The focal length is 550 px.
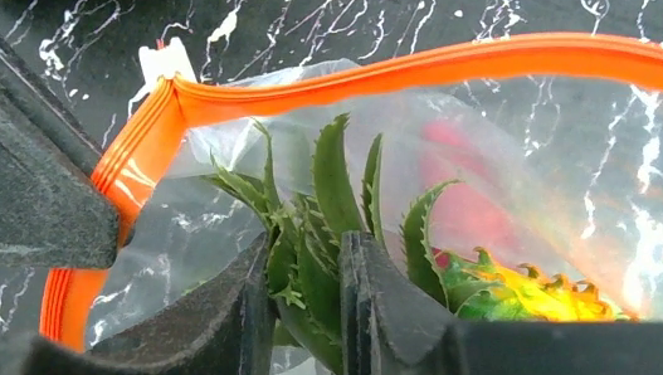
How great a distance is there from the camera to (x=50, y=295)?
4.29 inches

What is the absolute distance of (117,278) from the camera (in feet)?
1.244

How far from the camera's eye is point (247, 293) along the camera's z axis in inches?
4.14

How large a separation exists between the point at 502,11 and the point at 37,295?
0.379 metres

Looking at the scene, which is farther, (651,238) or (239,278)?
(651,238)

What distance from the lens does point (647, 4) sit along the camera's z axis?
0.349 meters

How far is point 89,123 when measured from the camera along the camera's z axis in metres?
0.409

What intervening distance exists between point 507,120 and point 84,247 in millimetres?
299

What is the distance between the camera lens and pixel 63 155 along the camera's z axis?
3.86 inches

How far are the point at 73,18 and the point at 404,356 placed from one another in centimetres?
45.2

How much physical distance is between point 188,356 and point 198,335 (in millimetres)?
13

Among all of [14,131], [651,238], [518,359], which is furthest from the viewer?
[651,238]

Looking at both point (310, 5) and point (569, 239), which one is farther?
point (310, 5)

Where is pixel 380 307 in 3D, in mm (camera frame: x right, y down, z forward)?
(8, 20, 93)

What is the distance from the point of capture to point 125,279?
37.8 cm

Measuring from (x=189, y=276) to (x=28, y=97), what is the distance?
0.287m

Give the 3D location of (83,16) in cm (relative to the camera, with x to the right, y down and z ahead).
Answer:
(-19.6, -13.5, 43.1)

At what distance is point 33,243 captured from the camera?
0.098 m

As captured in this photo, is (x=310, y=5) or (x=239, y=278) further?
(x=310, y=5)

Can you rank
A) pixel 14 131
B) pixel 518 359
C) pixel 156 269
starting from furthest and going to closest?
pixel 156 269, pixel 14 131, pixel 518 359

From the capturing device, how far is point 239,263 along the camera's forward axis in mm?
122

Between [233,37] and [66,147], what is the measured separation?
320 millimetres

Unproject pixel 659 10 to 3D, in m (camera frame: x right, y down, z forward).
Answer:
(0.213, -0.115, 0.346)
